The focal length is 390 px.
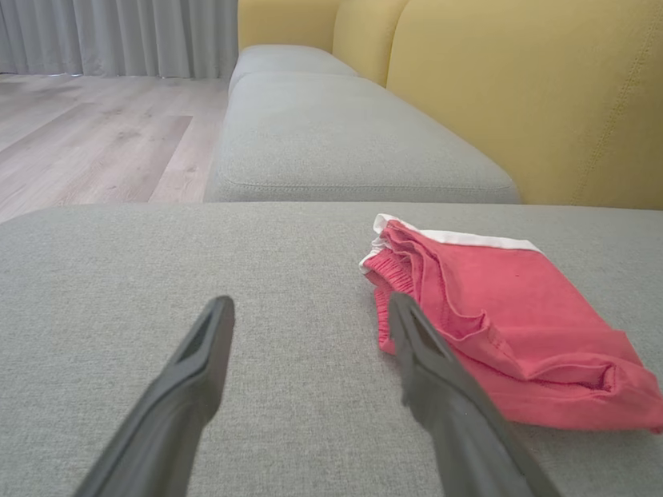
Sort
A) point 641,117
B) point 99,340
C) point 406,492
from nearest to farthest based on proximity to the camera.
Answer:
point 406,492
point 99,340
point 641,117

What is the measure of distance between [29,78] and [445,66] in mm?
3418

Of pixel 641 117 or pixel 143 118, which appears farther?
pixel 143 118

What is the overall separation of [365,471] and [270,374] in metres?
0.078

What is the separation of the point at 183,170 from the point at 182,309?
137.6 cm

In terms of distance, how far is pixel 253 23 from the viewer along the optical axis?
8.370ft

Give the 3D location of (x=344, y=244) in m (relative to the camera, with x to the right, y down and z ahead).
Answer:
(0.012, -0.004, 0.377)

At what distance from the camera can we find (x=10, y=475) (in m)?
0.171

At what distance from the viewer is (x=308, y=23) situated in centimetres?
255.8

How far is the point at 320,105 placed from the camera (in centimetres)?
95.0

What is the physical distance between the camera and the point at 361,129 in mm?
792

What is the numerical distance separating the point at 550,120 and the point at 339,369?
669 millimetres

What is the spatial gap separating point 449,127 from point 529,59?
0.295 meters

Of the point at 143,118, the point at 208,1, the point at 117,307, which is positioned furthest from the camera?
the point at 208,1

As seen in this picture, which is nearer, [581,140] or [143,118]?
[581,140]

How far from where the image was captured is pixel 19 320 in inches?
10.25

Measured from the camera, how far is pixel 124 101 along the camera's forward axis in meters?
2.480

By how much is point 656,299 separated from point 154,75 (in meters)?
3.849

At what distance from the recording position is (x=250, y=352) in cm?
24.8

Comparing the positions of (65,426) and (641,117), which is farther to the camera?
(641,117)

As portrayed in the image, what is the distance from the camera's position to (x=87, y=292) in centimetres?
29.2

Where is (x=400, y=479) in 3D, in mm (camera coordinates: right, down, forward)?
(35, 117, 191)

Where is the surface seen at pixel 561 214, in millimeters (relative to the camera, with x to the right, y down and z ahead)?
(282, -41, 495)
